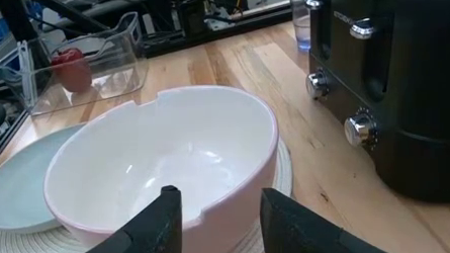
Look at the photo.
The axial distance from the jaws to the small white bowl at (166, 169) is 22.2 cm.
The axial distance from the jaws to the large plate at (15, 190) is 27.8 cm.
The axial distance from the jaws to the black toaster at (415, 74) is 12.7 cm.
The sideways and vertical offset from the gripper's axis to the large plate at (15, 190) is 23.0 cm left and 14.2 cm down.
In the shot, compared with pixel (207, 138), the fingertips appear lower.
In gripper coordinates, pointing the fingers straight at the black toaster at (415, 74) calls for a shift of 13.9 cm right and 2.4 cm up.
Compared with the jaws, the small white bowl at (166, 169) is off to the left.
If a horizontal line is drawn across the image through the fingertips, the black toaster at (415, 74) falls above it.
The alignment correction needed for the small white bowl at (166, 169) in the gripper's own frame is 3.4 cm left and 8.8 cm down.
